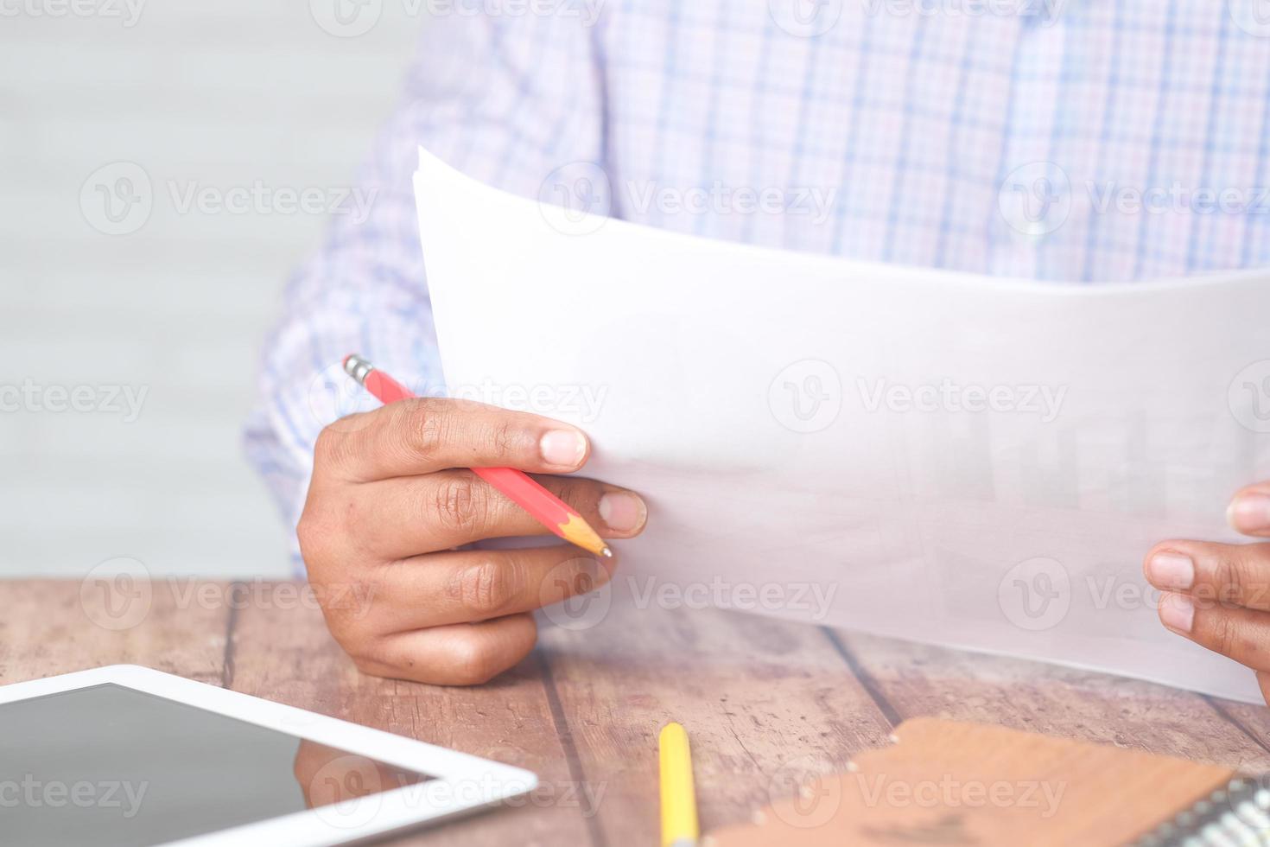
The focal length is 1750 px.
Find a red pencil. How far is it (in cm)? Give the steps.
Location: (494, 475)
Edges: (345, 359), (611, 557)
Apparent span = √((611 − 345)² + (557 − 359)²) = 332 px
True span ≈ 10.2 cm
Depth = focal length × true span ÷ apparent span = 1750 × 10.2 ÷ 332 = 53.8 cm
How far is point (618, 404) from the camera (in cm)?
51.9
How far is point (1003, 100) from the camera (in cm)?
77.4
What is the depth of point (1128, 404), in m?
0.502
